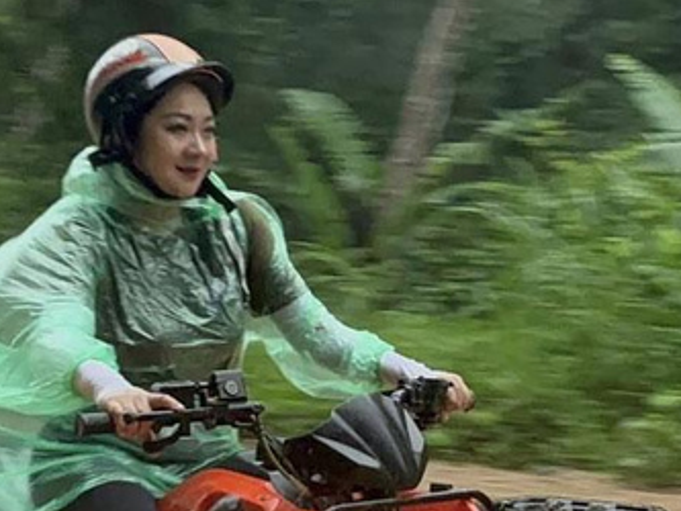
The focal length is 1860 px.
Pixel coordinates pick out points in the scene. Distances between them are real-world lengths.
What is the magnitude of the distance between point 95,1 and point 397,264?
2.73 m

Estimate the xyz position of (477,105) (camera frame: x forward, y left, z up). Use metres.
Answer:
(13.49, -0.97, 1.07)

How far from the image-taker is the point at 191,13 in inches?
483

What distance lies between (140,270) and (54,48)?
28.9 ft

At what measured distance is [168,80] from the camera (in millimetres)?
3599

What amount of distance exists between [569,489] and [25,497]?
4.54 meters

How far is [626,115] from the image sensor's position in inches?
516

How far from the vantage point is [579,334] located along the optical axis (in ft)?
30.3

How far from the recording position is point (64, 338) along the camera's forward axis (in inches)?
128

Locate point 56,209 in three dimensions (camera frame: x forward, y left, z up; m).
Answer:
(3.61, 0.55, 0.09)

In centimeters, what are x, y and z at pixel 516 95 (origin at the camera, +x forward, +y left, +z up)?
(1369, -126, 115)

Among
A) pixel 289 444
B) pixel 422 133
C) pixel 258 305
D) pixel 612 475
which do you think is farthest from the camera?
pixel 422 133

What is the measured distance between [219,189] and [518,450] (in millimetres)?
4732

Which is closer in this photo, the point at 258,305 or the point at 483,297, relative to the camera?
the point at 258,305

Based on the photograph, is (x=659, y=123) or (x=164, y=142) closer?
(x=164, y=142)

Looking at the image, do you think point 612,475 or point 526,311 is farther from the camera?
point 526,311

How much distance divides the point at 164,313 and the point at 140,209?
0.71ft

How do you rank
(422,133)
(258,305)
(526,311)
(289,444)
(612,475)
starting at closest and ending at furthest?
(289,444) → (258,305) → (612,475) → (526,311) → (422,133)

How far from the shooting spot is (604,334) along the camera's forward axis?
9178 millimetres

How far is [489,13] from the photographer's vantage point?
44.3ft

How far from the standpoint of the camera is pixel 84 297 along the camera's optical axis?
11.3 feet

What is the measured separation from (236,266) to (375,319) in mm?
6548

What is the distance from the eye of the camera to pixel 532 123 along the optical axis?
39.4ft
